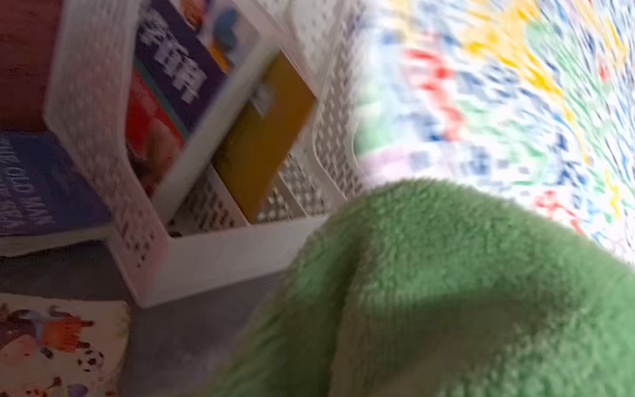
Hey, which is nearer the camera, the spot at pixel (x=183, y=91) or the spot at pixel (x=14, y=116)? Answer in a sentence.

The closer one is the spot at pixel (x=183, y=91).

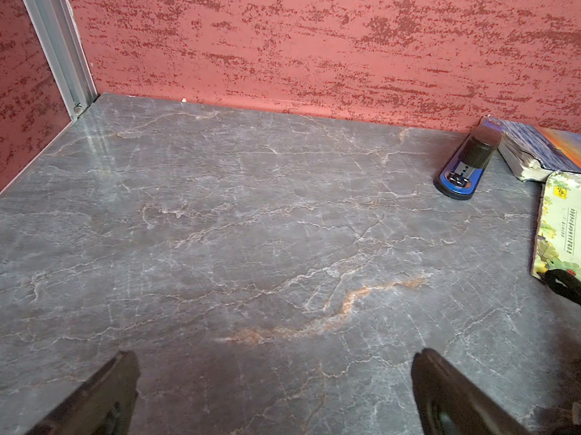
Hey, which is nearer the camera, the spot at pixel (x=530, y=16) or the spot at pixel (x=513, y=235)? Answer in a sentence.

The closer one is the spot at pixel (x=513, y=235).

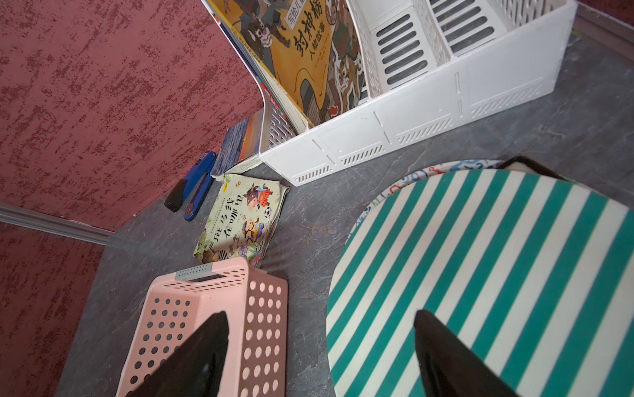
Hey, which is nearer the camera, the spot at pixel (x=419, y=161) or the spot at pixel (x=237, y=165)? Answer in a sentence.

The closer one is the spot at pixel (x=419, y=161).

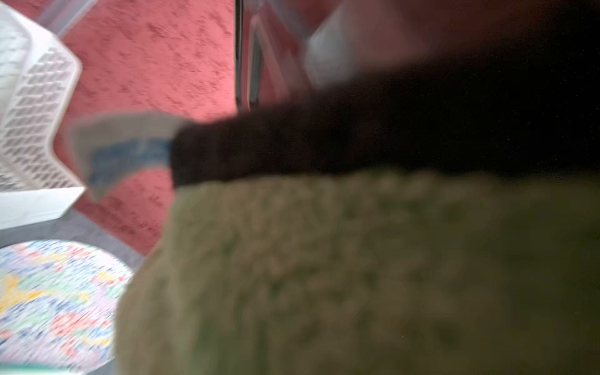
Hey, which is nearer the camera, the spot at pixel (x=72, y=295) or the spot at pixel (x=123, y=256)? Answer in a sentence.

The closer one is the spot at pixel (x=72, y=295).

